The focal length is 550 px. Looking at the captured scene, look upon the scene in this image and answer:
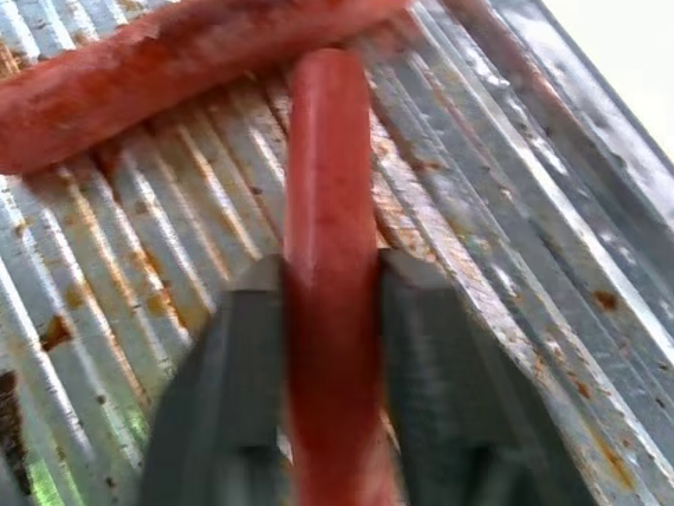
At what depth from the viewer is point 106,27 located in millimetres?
124

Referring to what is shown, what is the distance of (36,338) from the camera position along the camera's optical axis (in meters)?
0.11

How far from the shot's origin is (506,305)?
0.394ft

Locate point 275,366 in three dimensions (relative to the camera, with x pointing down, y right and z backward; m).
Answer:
(0.014, -0.008, -0.067)

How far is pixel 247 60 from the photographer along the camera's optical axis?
0.11 m

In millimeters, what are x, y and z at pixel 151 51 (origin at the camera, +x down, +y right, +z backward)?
(-40, -36, -104)

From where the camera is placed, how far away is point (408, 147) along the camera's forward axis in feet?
0.41

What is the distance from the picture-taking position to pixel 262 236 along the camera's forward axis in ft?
0.39

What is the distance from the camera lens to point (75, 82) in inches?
4.03

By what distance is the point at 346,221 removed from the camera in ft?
0.31

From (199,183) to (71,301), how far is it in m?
0.04

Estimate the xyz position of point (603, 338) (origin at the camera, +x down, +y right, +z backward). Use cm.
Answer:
(1.8, 5.6, -12.0)

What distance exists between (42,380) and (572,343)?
4.37 inches

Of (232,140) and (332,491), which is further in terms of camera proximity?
(232,140)

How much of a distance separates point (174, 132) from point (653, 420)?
0.12 metres

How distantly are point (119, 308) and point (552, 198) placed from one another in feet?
0.32

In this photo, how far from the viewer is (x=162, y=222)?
0.392 ft

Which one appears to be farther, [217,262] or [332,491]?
[217,262]

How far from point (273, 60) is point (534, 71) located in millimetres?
60

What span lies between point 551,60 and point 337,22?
0.169ft
